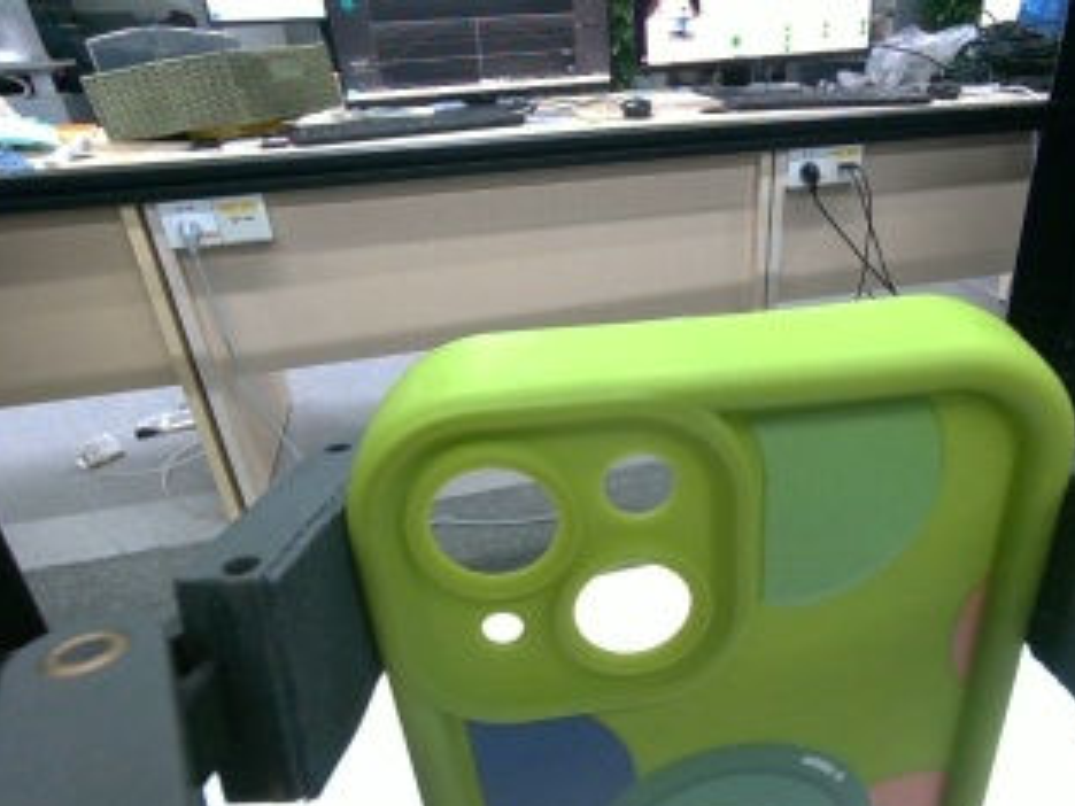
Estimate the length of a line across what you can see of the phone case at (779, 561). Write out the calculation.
Physical size ≈ 7.6 cm
Edge pixels: (360, 561), (1042, 561)
Size in the image = 1042 − 360 = 682 px
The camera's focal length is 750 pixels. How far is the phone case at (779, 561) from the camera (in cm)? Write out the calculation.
Distance = focal length × physical size ÷ size in the image = 750 × 7.6 ÷ 682 = 8.4 cm
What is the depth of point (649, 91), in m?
1.76
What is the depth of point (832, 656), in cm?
8.8
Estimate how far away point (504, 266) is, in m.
1.54
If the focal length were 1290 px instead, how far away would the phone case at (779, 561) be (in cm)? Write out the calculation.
Distance = focal length × physical size ÷ size in the image = 1290 × 7.6 ÷ 682 = 14.4 cm
